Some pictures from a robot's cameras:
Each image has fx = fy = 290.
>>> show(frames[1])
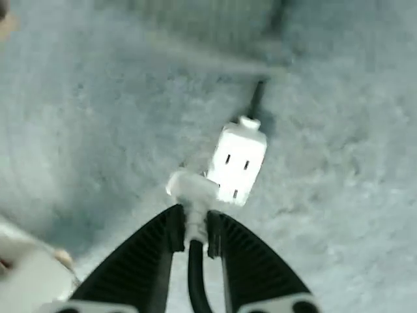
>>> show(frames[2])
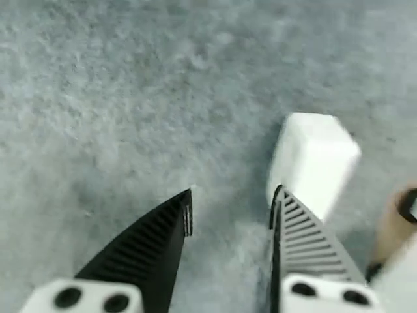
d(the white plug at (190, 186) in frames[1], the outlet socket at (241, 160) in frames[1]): 56mm
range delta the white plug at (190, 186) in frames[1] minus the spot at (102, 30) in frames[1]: -34mm
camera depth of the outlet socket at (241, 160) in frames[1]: 182mm
